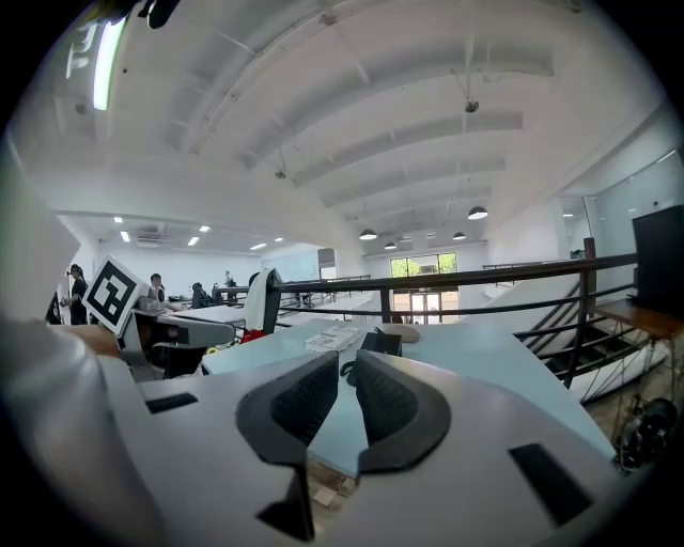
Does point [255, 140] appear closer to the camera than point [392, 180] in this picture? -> yes
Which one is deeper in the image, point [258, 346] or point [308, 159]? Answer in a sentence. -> Of the two, point [308, 159] and point [258, 346], the farther is point [308, 159].
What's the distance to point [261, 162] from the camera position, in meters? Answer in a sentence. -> Measured from the camera, point [261, 162] is 2.89 m away.
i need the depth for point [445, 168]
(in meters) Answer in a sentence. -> Along the camera's viewing axis, point [445, 168] is 3.35 m out.
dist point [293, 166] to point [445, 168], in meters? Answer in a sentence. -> The distance separating point [293, 166] and point [445, 168] is roughly 3.83 m.
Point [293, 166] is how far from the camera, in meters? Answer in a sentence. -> The estimated depth of point [293, 166] from the camera is 3.34 m.
